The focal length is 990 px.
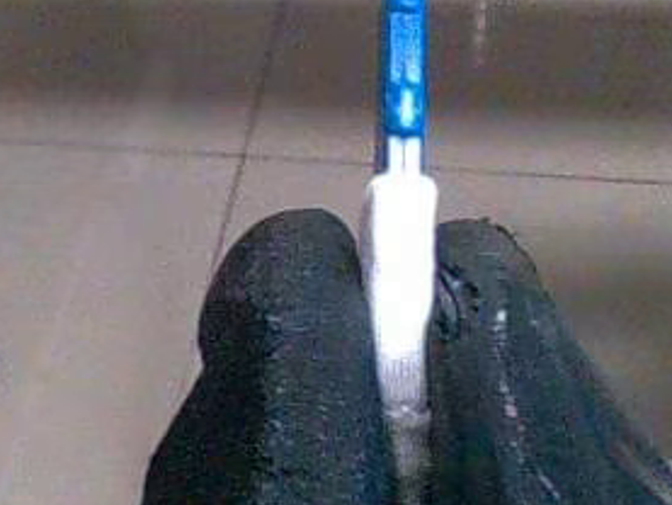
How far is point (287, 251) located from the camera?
0.269 ft

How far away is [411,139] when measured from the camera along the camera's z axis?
9.6 cm

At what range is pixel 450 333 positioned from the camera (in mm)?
77

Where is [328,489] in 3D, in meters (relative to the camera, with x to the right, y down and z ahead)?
(0.000, 0.014, 0.061)

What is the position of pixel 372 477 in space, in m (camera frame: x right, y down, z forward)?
(0.002, 0.014, 0.062)

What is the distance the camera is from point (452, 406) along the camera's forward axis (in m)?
0.07

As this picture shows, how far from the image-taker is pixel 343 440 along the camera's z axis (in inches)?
2.51

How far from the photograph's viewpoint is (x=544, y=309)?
8.0 centimetres

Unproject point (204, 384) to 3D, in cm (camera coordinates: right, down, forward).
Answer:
(-1.0, 1.0, 7.3)

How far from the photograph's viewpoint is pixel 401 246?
3.33 inches

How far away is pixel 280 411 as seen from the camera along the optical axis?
6.5 centimetres

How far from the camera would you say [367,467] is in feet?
0.21
